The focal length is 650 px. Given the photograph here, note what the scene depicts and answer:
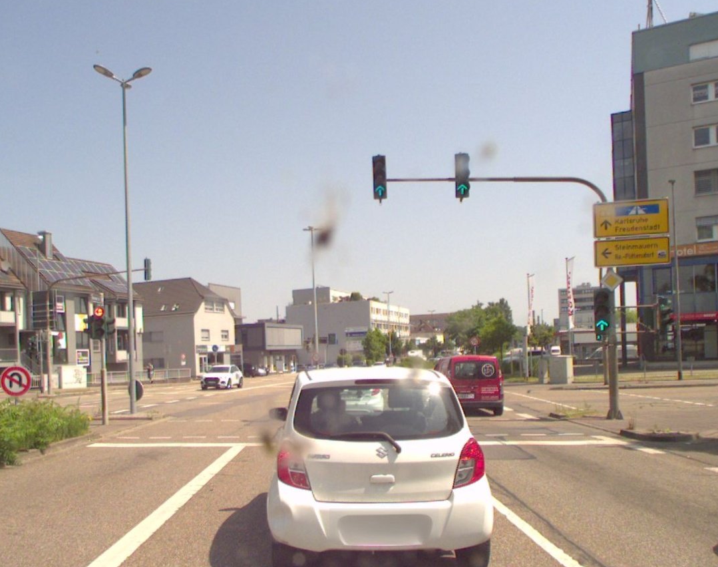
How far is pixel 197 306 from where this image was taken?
247 feet

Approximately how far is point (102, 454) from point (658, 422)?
12.9 metres

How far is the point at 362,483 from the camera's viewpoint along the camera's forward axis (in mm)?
4354

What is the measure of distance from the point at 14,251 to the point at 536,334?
132 feet

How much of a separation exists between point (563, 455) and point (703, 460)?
1950 millimetres

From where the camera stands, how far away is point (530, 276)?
151 feet

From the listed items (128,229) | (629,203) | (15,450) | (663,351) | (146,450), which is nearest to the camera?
(15,450)

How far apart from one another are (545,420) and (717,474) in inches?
321

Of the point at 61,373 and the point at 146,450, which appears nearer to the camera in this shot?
the point at 146,450

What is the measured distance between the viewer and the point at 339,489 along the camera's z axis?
171 inches

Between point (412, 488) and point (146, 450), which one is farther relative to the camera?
point (146, 450)

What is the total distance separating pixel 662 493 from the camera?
7.59 meters

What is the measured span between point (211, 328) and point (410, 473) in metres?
75.5

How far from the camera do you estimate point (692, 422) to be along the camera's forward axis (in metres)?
15.8

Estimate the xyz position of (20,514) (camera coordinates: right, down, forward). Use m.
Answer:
(-3.66, 2.43, 6.32)

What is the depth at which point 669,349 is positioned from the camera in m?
46.3

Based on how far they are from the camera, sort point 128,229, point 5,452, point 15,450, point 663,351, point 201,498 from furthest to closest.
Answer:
point 663,351 → point 128,229 → point 15,450 → point 5,452 → point 201,498

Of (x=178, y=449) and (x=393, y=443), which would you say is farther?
(x=178, y=449)

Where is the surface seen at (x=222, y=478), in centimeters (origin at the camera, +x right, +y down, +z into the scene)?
(-192, 264, 845)

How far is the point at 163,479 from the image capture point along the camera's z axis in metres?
8.36

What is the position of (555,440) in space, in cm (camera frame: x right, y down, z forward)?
(371, 304, 1278)

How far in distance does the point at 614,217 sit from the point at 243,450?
1153 cm

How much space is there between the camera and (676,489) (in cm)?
793
